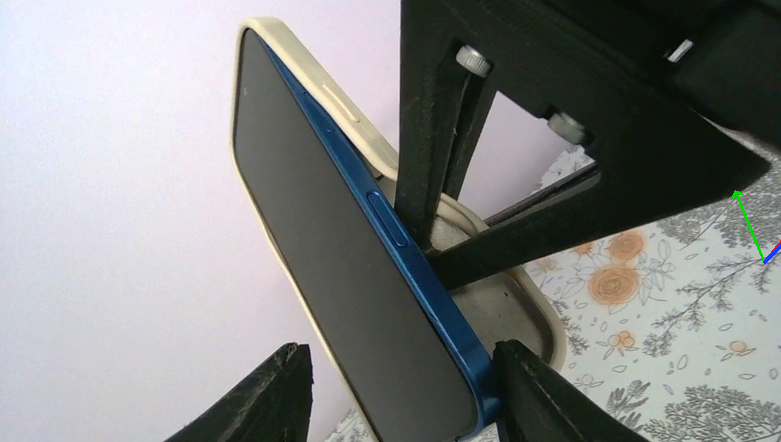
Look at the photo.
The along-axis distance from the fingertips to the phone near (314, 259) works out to 0.052m.
